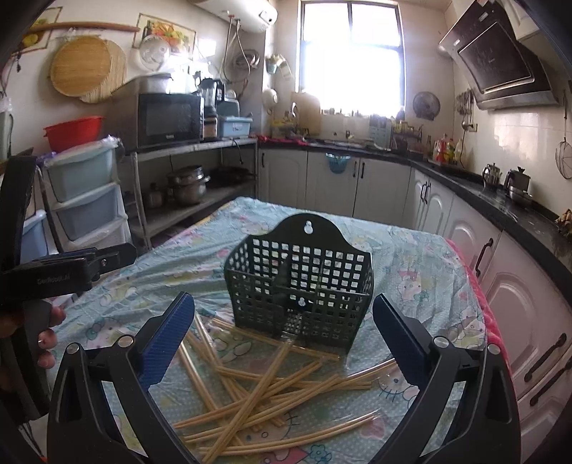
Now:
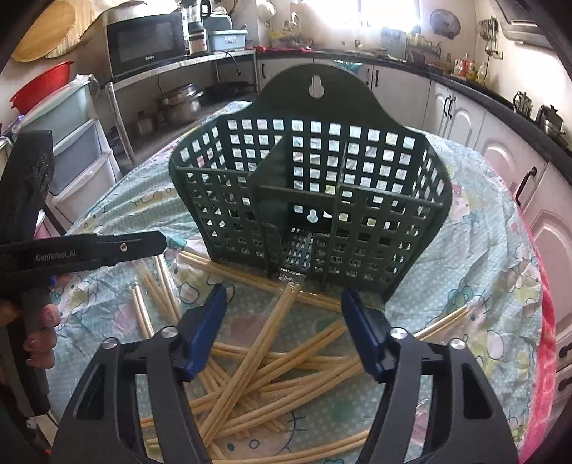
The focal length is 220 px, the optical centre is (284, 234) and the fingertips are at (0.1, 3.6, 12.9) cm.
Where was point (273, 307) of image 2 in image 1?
[277, 354]
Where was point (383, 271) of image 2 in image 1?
[343, 333]
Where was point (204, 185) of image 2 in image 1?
[243, 281]
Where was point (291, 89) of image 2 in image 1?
[294, 227]
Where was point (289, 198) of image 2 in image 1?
[288, 292]
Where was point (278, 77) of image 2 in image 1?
[287, 219]
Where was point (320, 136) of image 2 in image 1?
[308, 255]
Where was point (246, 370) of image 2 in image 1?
[260, 388]
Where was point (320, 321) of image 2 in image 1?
[306, 362]
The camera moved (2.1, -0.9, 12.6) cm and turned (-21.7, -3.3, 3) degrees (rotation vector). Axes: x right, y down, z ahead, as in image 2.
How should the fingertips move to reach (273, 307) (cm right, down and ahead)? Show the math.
In image 1: (277, 354)
Lens distortion: too large to triangulate
Depth ≈ 17.3 cm
Right of the camera ≈ -0.8 cm
Down from the camera ≈ 5.9 cm
Offset = (right, down, depth) - fingertips = (-0.8, 5.9, 17.3) - (0.1, 3.6, 12.9) = (-0.9, 2.3, 4.4) cm
Between the fingers? no
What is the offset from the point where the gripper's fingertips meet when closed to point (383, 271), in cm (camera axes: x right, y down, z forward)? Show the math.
In image 1: (343, 333)
Lens distortion: too large to triangulate
Depth ≈ 14.9 cm
Right of the camera ≈ 7.3 cm
Down from the camera ≈ 2.7 cm
Offset = (right, down, depth) - fingertips = (7.3, 2.7, 14.9) - (0.1, 3.6, 12.9) = (7.2, -0.9, 2.0) cm
Between the fingers? no
